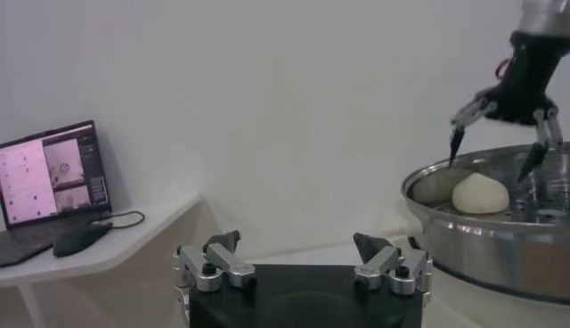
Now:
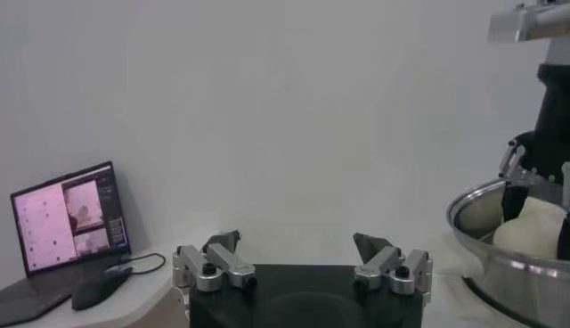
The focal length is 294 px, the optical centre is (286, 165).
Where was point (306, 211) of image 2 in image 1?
[282, 180]
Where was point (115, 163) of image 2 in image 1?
[97, 122]
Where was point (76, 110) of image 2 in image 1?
[56, 65]
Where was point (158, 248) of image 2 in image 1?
[138, 207]
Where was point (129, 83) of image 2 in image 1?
[113, 42]
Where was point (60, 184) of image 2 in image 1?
[40, 141]
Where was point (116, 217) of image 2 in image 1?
[97, 175]
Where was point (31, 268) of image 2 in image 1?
[11, 221]
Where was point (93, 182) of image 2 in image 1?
[75, 140]
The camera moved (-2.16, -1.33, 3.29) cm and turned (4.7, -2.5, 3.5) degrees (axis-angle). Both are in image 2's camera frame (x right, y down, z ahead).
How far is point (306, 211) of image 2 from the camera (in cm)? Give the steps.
Match in image 1: (282, 180)
Lens distortion: small
With the camera's turn undone = (282, 180) rotated by (-4.7, 2.5, -3.5) degrees = (297, 204)
Disparity in x = 297 - 306 = -9 px, too small to triangulate
Depth ≈ 71.4 cm
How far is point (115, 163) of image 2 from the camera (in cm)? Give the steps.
Match in image 1: (97, 122)
Lens distortion: small
With the camera's turn undone = (97, 122) rotated by (-4.7, 2.5, -3.5) degrees = (114, 158)
Disparity in y = 158 - 163 = -5 px, too small to triangulate
Depth ≈ 81.5 cm
